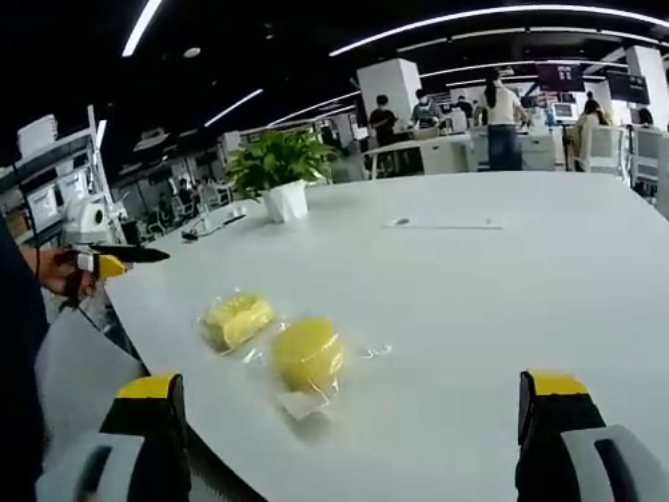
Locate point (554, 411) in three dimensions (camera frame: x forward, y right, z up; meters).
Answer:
(0.055, 0.067, -0.050)

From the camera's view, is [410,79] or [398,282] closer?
[398,282]

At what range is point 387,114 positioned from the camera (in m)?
4.503

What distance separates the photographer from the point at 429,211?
0.726 meters

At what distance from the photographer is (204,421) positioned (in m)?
0.242

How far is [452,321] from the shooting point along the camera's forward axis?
0.307 metres

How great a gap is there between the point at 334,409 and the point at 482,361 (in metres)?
0.152

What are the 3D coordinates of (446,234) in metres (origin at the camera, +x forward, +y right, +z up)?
(0.553, 0.232, 0.035)

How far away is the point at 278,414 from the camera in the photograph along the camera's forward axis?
0.241m

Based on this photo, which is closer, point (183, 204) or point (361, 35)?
point (361, 35)

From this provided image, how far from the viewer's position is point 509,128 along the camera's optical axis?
6.807 ft

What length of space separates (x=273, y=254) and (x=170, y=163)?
5849 millimetres

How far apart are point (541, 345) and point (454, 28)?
5.160 m

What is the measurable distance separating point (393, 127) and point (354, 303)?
485.3cm

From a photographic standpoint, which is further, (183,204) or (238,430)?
(183,204)

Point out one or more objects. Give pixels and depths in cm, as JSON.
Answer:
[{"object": "rounded block", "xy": [310, 351], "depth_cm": 26.6}, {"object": "squarish block", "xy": [238, 318], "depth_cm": 37.4}, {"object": "potted plant", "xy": [277, 166], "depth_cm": 87.4}]

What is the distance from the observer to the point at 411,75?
444.1 centimetres

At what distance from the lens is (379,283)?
0.437 m
